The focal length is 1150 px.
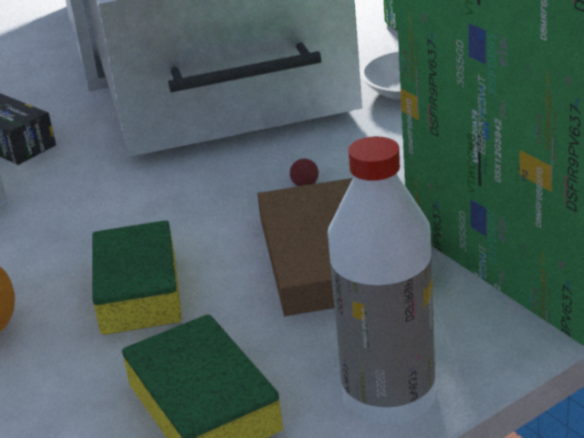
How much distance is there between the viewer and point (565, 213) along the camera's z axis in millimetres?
757

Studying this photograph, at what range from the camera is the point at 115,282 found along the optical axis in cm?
85.2

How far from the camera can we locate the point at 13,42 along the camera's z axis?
1.35 metres

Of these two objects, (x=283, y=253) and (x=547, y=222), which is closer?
(x=547, y=222)

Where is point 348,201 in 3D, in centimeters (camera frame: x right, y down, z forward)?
(3.3, -1.1, 68.5)

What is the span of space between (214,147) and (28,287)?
0.25 meters

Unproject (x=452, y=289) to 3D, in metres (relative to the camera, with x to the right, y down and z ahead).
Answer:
(0.120, 0.053, 0.863)

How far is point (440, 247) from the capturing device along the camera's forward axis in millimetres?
903

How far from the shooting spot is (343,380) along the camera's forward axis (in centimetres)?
75.4

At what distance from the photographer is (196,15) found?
1.00 meters

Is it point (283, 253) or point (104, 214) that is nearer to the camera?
point (283, 253)

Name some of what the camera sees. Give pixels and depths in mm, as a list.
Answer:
- ball (304,172): 991 mm

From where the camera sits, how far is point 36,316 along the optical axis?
2.901ft

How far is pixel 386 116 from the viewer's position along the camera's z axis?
3.629 ft

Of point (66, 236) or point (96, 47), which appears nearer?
point (66, 236)

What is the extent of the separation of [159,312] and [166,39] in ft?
0.91

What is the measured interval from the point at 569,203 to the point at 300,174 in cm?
30.0

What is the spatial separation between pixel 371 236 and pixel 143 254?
26.0cm
